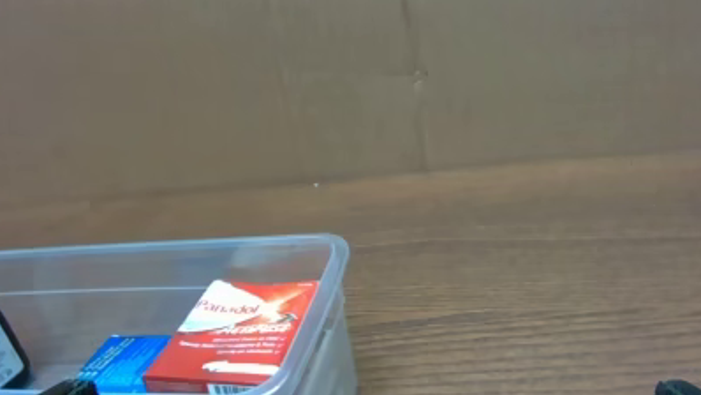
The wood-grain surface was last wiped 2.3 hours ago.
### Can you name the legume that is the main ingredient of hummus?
Chickpeas

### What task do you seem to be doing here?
You seem to be picking items from, or placing them into, a clear plastic container.

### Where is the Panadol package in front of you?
It is in the clear plastic container, next to a blue package.

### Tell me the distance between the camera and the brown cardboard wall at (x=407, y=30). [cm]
58.4 cm

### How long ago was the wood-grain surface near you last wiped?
2.3 hours ago

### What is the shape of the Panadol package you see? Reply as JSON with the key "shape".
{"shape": "rectangular"}

